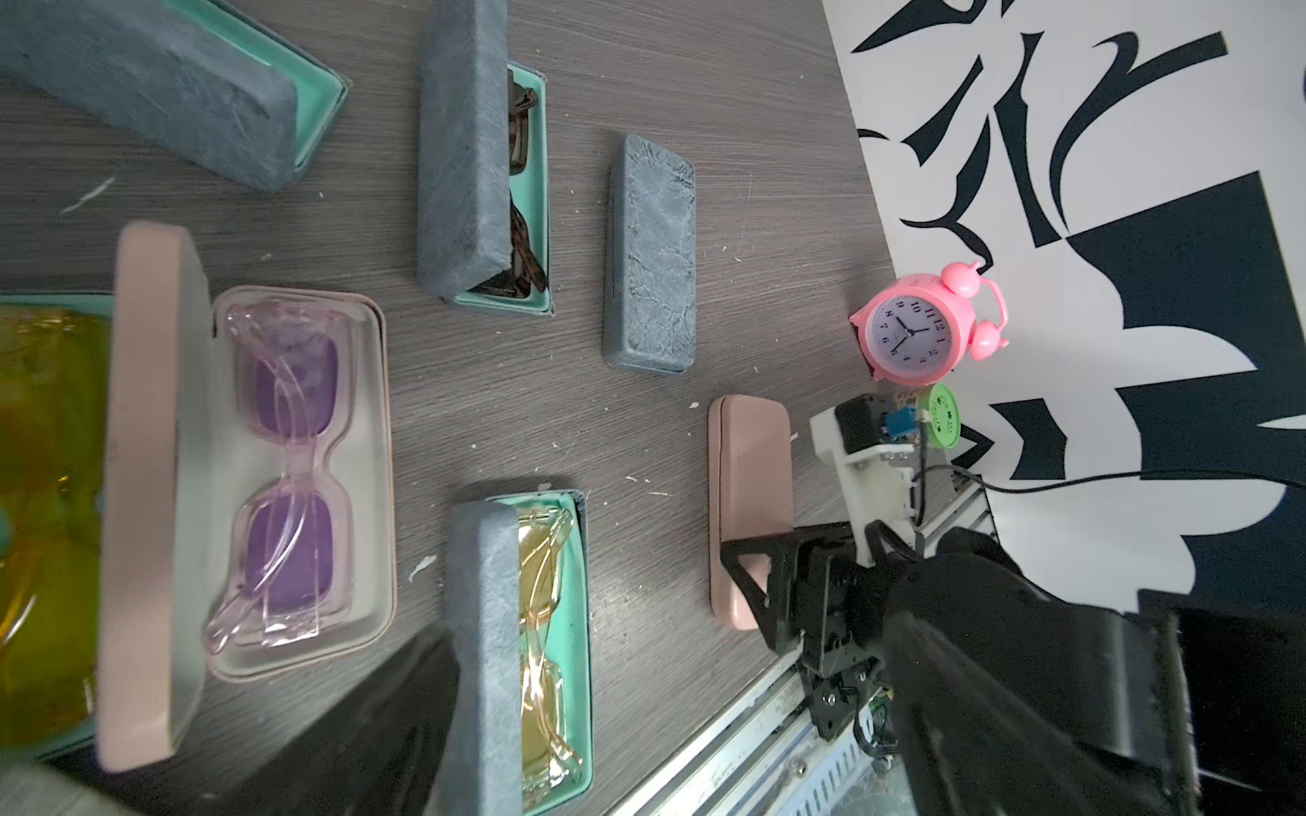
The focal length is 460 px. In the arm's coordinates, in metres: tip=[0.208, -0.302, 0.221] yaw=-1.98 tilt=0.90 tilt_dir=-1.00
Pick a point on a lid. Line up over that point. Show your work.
Lid: pixel (156, 596)
Spot straight below the gripper: (498, 582)
Gap right in the image ≈ -0.102 m
Gap up in the image ≈ 0.004 m
Image right, in the arm's axes = (cos(yaw), sin(yaw)) = (cos(-1.98), sin(-1.98)) = (-0.398, -0.917)
Image up, in the arm's axes = (-sin(yaw), cos(yaw)) = (0.917, -0.398)
Move = gap right * image right + gap up * image up = -0.102 * (-0.398, -0.917) + 0.004 * (0.917, -0.398) = (0.044, 0.092) m
Target = tip + move = (0.208, -0.302) + (0.044, 0.092) = (0.252, -0.210) m
Length of the move = sqrt(0.044^2 + 0.092^2) = 0.102 m
Already lined up (within 0.02 m)? 0.102 >= 0.02, so no
